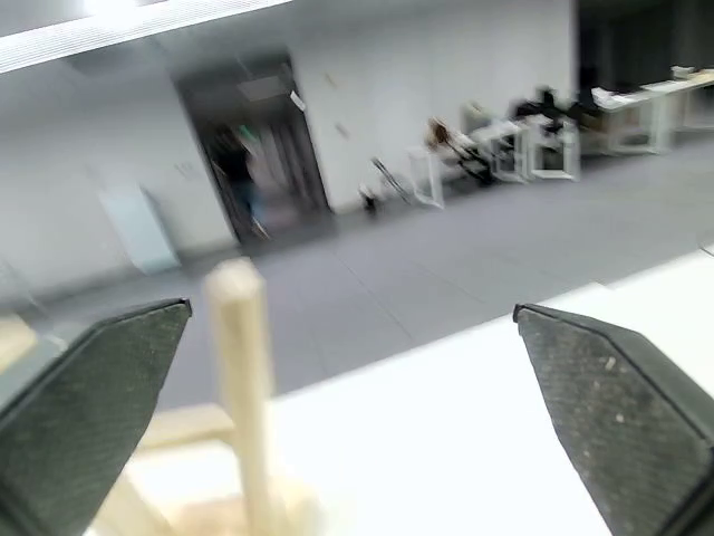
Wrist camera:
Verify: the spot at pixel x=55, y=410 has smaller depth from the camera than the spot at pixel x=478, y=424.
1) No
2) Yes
2
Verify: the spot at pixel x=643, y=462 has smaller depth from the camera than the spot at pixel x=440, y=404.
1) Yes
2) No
1
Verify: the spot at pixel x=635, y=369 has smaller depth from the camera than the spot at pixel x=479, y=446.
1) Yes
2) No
1
